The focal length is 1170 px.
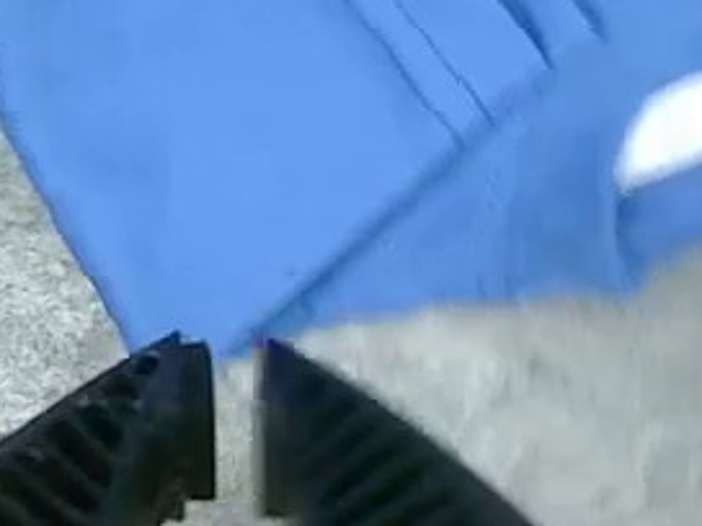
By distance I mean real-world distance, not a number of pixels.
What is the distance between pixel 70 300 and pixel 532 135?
0.091 metres

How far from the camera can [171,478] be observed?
0.408ft

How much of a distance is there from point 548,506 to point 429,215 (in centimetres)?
7.2

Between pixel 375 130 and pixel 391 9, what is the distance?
0.022 metres

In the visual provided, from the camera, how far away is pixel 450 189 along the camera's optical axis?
0.216 m

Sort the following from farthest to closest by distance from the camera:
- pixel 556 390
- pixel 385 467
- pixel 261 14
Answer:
pixel 556 390
pixel 261 14
pixel 385 467

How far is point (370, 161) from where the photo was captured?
0.212m

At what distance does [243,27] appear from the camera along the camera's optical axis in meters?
0.199

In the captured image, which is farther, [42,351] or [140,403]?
[42,351]

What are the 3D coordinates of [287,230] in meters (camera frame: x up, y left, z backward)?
(0.006, 0.012, -0.216)

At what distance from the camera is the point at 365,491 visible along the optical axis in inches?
4.32

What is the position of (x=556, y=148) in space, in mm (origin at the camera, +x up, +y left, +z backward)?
(21, -37, -214)

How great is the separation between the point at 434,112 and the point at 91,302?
74mm

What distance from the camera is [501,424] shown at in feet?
0.783

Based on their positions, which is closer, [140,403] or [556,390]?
[140,403]

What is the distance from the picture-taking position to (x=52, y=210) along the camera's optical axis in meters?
0.211

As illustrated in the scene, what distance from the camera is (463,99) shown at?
208 mm

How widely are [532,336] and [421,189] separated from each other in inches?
1.51

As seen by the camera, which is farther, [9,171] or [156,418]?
[9,171]

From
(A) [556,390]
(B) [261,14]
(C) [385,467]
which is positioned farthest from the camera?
(A) [556,390]

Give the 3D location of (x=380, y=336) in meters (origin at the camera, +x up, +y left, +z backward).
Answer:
(-0.014, -0.006, -0.228)

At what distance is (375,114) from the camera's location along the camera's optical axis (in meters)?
0.208

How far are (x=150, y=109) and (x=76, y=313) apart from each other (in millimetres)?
44
